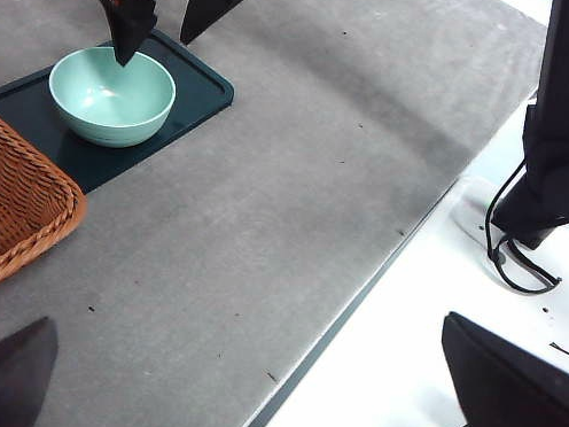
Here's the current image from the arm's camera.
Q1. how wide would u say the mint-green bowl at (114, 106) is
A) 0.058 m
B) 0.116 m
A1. B)

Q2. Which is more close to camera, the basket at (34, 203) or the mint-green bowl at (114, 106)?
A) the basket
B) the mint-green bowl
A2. A)

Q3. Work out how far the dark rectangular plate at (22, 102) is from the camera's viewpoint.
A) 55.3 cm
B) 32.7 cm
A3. A)

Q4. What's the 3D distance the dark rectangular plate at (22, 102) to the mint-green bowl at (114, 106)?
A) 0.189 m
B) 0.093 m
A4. B)

